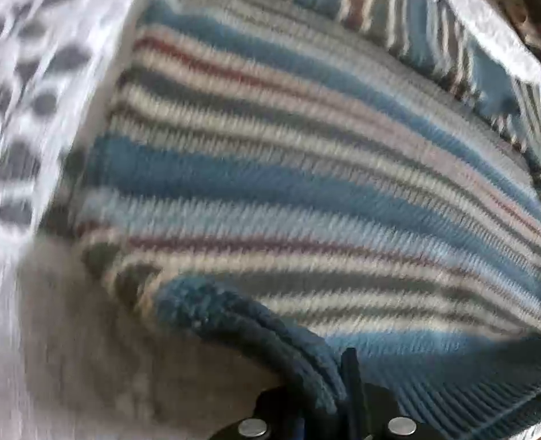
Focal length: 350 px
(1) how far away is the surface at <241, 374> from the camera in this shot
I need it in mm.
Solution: Approximately 170 millimetres.
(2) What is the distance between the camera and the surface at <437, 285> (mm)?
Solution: Approximately 247 millimetres.
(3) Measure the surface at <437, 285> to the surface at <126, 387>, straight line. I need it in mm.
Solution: Approximately 228 millimetres.
